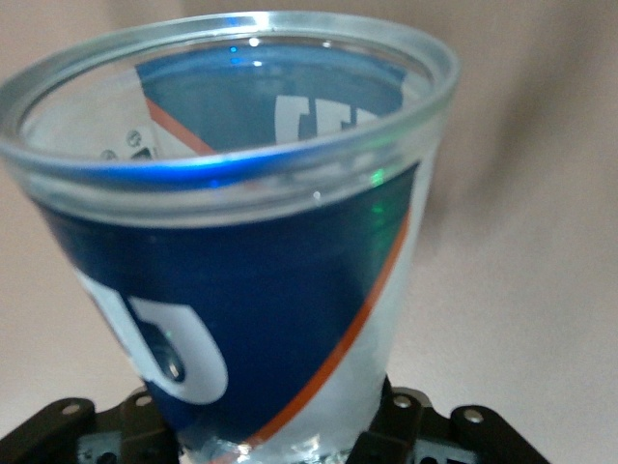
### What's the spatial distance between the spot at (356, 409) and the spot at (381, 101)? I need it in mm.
About 97 millimeters

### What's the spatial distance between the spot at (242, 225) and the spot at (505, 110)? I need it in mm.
About 94 millimeters

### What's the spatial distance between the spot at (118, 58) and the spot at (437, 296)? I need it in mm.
About 156 millimeters

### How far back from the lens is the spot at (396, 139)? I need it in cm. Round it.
About 13 centimeters

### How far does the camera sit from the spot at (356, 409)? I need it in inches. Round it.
About 4 inches

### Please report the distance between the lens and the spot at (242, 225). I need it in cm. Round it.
About 8 centimeters

